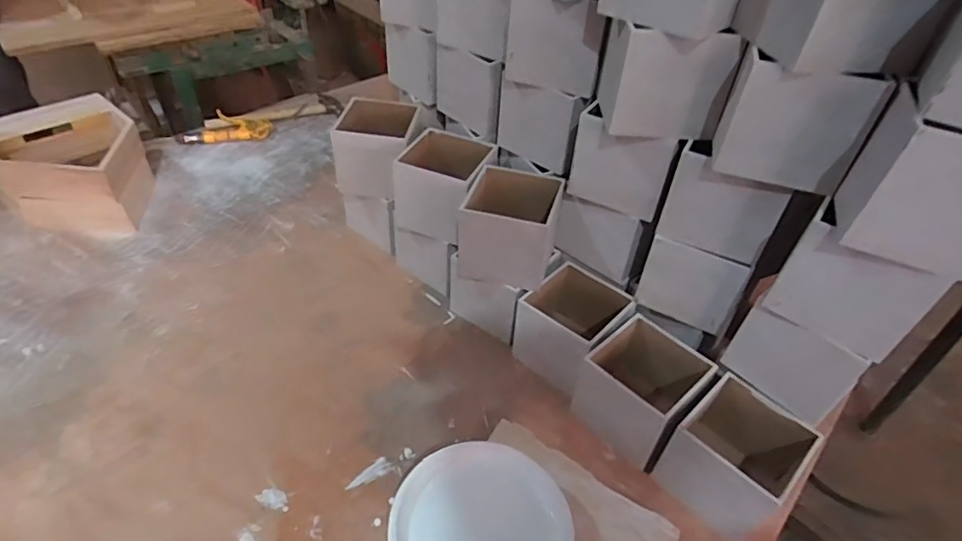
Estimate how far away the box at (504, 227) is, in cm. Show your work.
Edge pixels: (516, 169), (495, 283)
Actual span across the view ≈ 15.3 cm
Span in pixels = √((516 - 495)² + (283 - 169)²) = 116 px
Focal length ≈ 540 px
Depth = focal length · actual span / span in pixels = 540 · 15.3 / 116 = 71.2 cm
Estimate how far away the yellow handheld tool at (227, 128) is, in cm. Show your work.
Edge pixels: (177, 136), (274, 129)
Actual span across the view ≈ 20.1 cm
Span in pixels = √((274 - 177)² + (136 - 129)²) = 97 px
Depth = focal length · actual span / span in pixels = 540 · 20.1 / 97 = 111.9 cm
